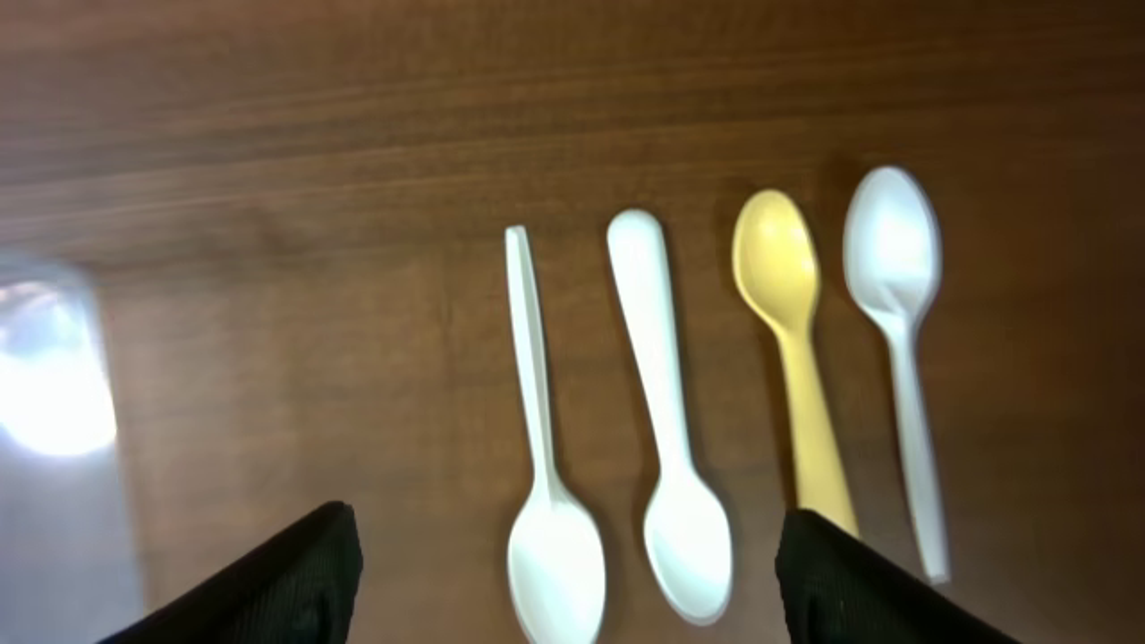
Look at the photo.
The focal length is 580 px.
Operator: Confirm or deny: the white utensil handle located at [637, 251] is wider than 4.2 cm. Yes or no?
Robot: No
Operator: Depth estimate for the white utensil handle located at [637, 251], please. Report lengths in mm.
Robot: 234 mm
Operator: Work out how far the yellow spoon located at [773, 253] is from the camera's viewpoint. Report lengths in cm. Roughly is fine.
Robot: 23 cm
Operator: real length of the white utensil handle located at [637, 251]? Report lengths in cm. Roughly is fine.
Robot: 10 cm
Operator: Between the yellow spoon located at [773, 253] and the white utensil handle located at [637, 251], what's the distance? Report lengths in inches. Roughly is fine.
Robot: 2 in
